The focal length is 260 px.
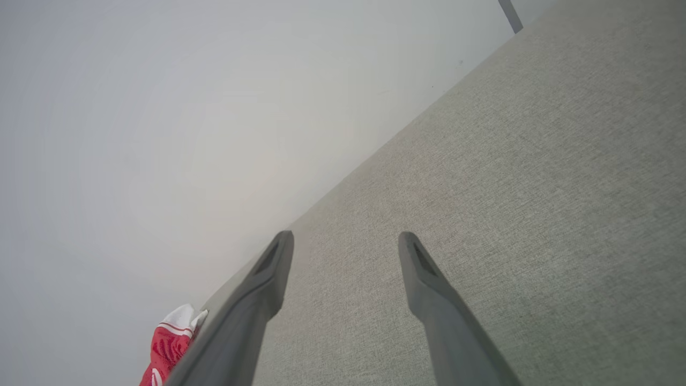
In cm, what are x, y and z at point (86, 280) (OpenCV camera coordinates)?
(-89.2, 23.5, 87.8)

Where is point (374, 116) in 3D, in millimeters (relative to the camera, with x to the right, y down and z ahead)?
(65, -204, 556)

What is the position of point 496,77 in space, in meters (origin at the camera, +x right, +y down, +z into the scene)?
(0.167, -0.149, 0.285)

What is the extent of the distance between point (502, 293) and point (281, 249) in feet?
0.439

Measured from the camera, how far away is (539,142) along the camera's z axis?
19.0 centimetres

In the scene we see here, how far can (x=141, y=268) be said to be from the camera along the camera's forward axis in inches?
33.22

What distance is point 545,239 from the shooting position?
0.152 meters

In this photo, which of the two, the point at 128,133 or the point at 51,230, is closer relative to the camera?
the point at 128,133

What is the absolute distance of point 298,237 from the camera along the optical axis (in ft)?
1.348

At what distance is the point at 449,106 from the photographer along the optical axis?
1.062 feet

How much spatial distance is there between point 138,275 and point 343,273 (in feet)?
3.022

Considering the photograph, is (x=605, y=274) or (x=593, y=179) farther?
(x=593, y=179)

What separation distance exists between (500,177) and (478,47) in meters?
0.418

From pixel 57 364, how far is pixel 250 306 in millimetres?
1150

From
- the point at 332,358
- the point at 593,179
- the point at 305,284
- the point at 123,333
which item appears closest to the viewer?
the point at 593,179

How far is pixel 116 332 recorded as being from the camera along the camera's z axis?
0.877 m

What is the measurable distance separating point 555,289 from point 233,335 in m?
0.156

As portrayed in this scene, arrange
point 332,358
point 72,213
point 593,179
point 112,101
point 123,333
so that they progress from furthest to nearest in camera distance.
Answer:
point 123,333 > point 72,213 > point 112,101 > point 332,358 > point 593,179

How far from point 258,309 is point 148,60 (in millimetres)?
624

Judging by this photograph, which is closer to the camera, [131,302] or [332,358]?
[332,358]

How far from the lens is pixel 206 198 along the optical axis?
67.7cm

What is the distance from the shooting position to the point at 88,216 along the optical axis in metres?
0.712

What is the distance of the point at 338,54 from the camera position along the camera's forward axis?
0.486 metres
